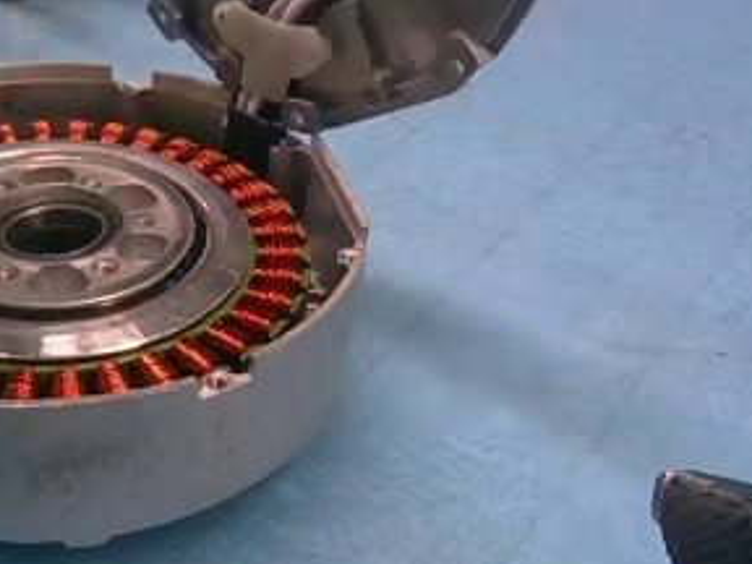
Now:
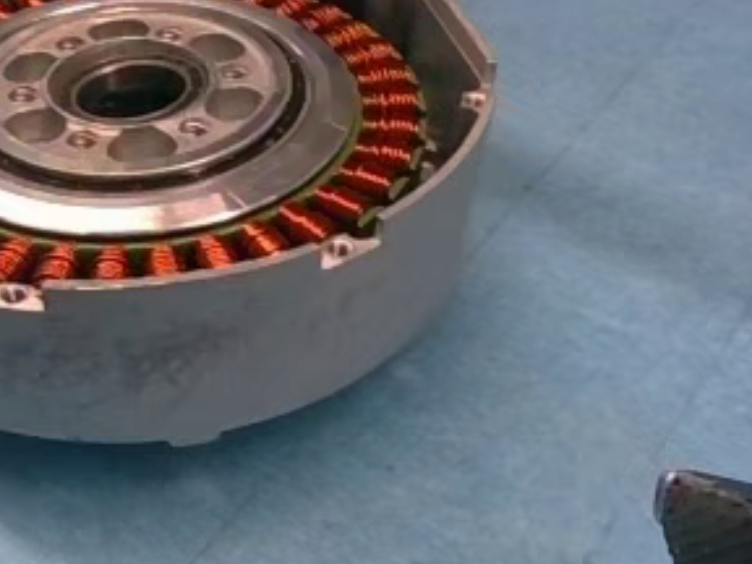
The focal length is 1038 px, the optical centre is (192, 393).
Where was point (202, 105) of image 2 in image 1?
[114, 247]
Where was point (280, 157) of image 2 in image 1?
[178, 297]
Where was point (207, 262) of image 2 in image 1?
[106, 387]
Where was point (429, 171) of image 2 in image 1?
[306, 315]
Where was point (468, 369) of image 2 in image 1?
[342, 489]
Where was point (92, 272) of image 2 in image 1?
[3, 392]
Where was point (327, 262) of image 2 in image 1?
[205, 393]
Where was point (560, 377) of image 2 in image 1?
[421, 499]
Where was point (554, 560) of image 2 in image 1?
out of view
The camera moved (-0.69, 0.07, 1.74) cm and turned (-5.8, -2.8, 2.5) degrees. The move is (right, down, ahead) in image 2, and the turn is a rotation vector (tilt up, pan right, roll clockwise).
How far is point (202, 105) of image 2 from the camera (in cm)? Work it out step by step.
In image 1: (114, 247)
Lens distortion: small
Corrected for the turn = (114, 247) rotated by (5.8, 2.8, -2.5) degrees = (155, 141)
Parallax in x = 155 − 202 = -47 px
Pixels from centre = 155 − 192 = -37 px
Depth = (focal length × move right − pixels from centre × move ahead) / parallax = (1038 × (-0.69) − (-37) × 1.74) / (-47) = (-716.22 − (-64.38)) / (-47) = -651.84 / (-47) = 13.9 cm
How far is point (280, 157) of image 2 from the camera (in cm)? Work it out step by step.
In image 1: (178, 297)
Lens distortion: small
Corrected for the turn = (178, 297) rotated by (5.8, 2.8, -2.5) degrees = (222, 189)
Parallax in x = 222 − 280 = -58 px
Pixels from centre = 222 − 192 = 30 px
Depth = (focal length × move right − pixels from centre × move ahead) / parallax = (1038 × (-0.69) − 30 × 1.74) / (-58) = (-716.22 − 52.2) / (-58) = -768.42 / (-58) = 13.2 cm
